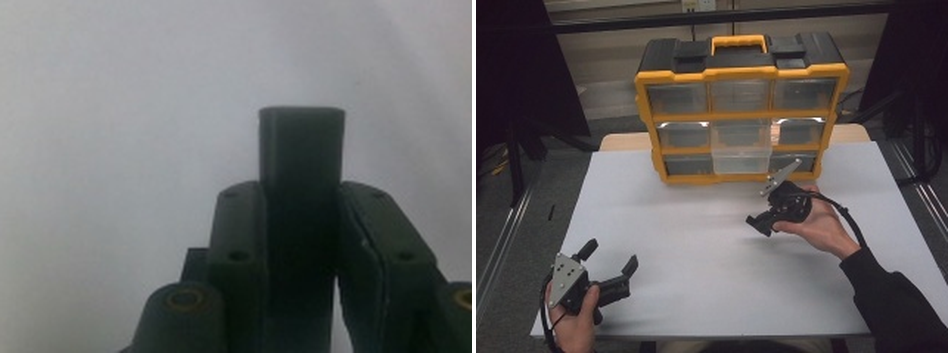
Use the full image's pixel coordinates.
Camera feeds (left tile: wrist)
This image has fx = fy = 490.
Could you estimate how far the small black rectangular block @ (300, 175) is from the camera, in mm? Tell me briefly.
The small black rectangular block @ (300, 175) appears at a camera distance of 90 mm.
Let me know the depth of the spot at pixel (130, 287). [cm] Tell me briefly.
Relative to the camera, the spot at pixel (130, 287) sits at a depth of 16 cm.
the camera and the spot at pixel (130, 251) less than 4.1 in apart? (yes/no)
No
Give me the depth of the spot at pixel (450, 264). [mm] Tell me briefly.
The estimated depth of the spot at pixel (450, 264) from the camera is 148 mm.
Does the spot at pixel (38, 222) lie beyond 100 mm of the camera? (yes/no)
Yes
